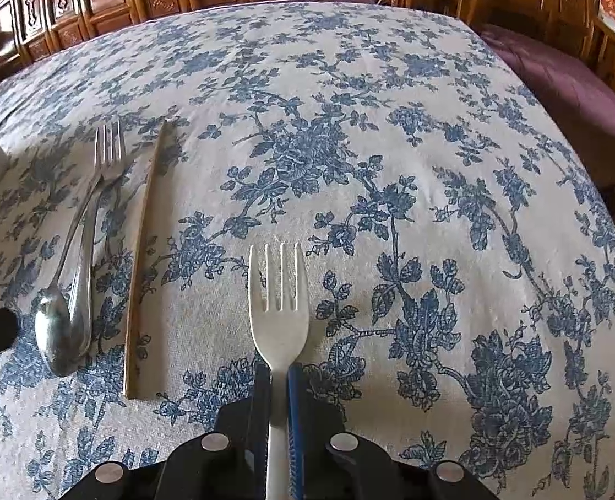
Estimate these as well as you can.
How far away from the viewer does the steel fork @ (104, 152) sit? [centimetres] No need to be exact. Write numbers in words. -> twenty-two centimetres
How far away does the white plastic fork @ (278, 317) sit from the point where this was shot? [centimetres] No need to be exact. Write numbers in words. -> fourteen centimetres
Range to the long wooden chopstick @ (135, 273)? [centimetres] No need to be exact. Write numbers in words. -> fifteen centimetres
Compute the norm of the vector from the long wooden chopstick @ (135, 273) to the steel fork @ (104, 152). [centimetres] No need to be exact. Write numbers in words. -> fourteen centimetres
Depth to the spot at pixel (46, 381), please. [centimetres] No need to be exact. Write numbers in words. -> twelve centimetres
